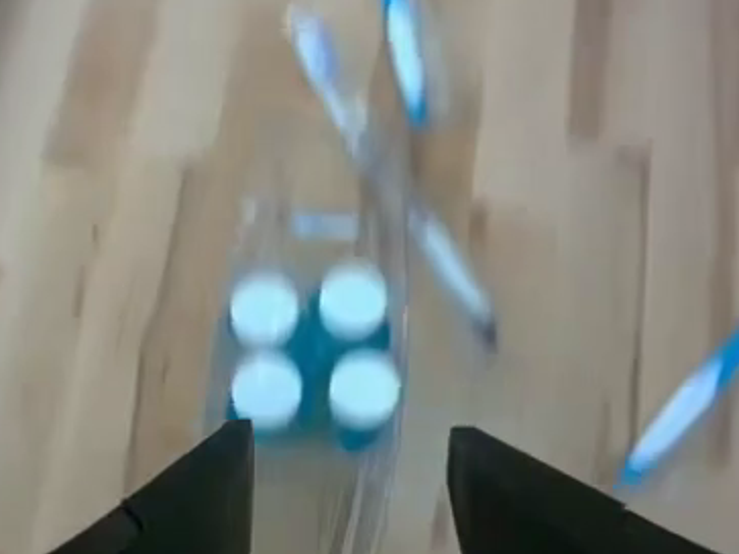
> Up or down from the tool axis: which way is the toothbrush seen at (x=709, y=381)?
Down.
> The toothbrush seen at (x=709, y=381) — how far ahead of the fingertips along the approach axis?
~18.3cm.
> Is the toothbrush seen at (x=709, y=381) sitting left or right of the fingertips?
Right.
